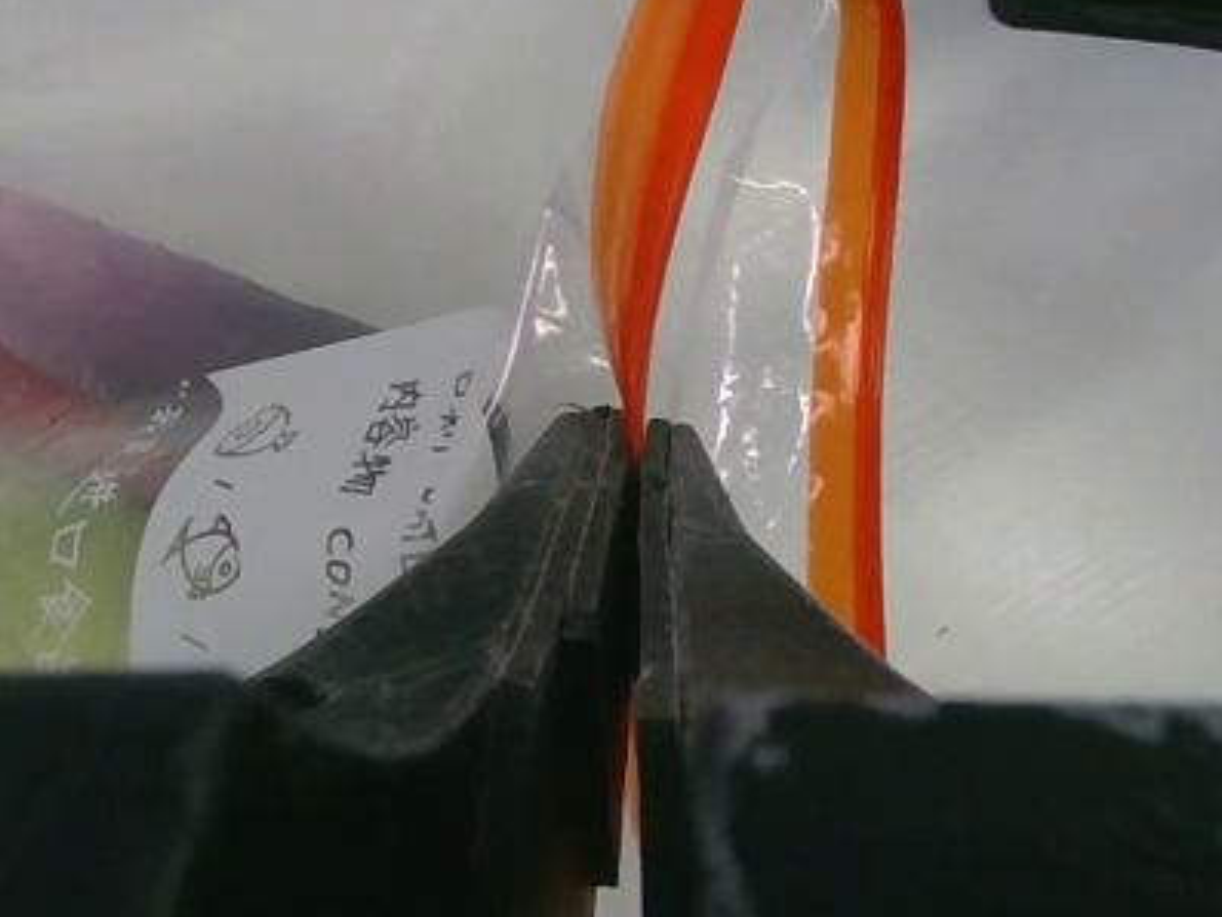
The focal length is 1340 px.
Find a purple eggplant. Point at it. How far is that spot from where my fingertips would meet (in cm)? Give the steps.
Where the fingertips would meet: at (637, 444), depth ≈ 14.9 cm
Purple eggplant: at (121, 318), depth ≈ 33.5 cm
Ahead = object depth - fingertip depth = 33.5 - 14.9 = 18.6 cm
Right of the fingertips ≈ -13.6 cm
Down from the fingertips ≈ -1.1 cm
Total distance = sqrt(ahead^2 + right^2 + down^2) = sqrt(18.6^2 + (-13.6)^2 + (-1.1)^2) = 23.1 cm
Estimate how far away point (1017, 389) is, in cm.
41.4
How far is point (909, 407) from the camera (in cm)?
40.0
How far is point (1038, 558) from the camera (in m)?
0.401
